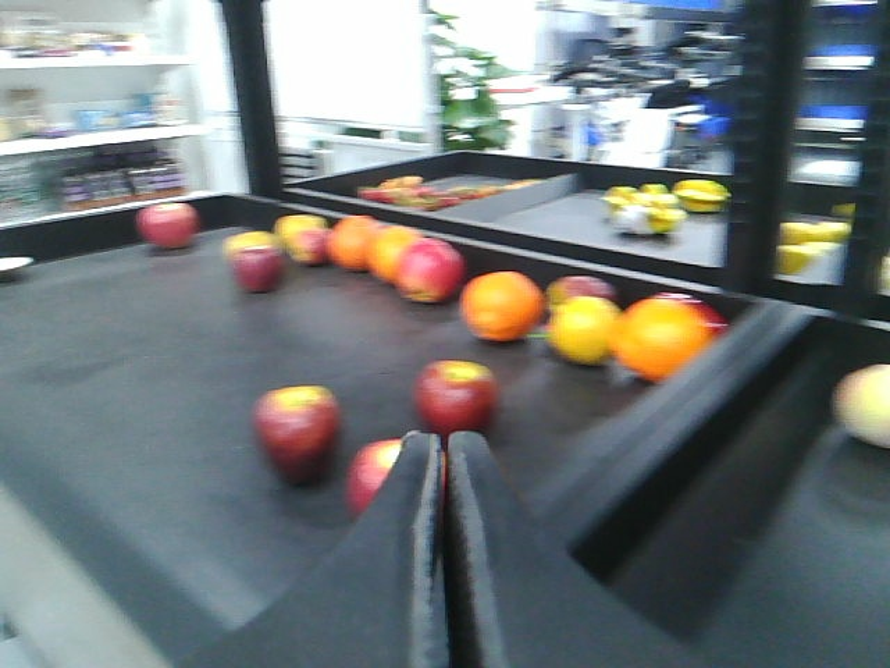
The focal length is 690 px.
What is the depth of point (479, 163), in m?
2.081
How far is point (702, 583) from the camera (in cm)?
48.3
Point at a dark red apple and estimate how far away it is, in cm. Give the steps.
Position in the image: (295, 418)
Opposite edges: (296, 386), (296, 483)
Span in pixels = 483 − 386 = 97 px
True span ≈ 8.2 cm
Depth = focal length × true span ÷ span in pixels = 690 × 8.2 ÷ 97 = 58.3 cm
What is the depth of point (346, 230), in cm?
117.6
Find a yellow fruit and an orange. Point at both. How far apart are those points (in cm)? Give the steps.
Yellow fruit: pixel (581, 323), depth ≈ 79.6 cm
Orange: pixel (502, 302), depth ≈ 86.3 cm
Difference across the image ≈ 8.9 cm
Depth difference = 86.3 − 79.6 = 6.7 cm
Distance = √(difference across the image² + depth difference²) = √(8.9² + 6.7²) = 11.1 cm
